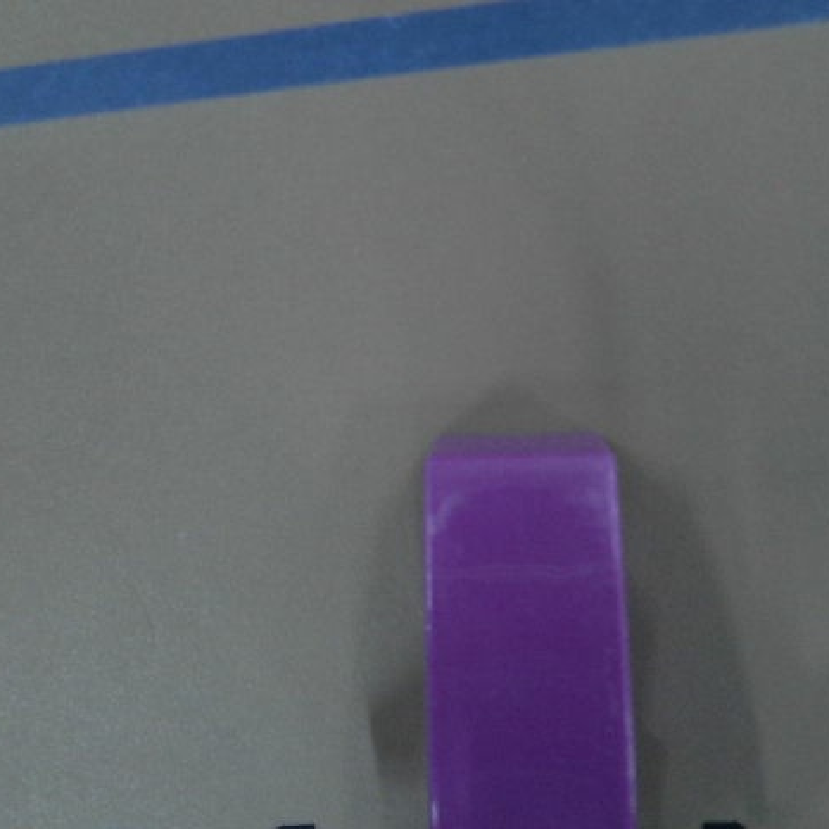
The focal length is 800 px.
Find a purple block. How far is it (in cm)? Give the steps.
Position in the image: (529, 677)
Opposite edges: (427, 635), (625, 631)
Span in the image = √((625 - 427)² + (635 - 631)²) = 198 px
Actual span ≈ 3.0 cm
Distance from the camera = focal length · actual span / span in the image = 800 · 3.0 / 198 = 12.1 cm
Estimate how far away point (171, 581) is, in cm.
15.7
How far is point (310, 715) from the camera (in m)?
0.159
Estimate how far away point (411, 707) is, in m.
0.157
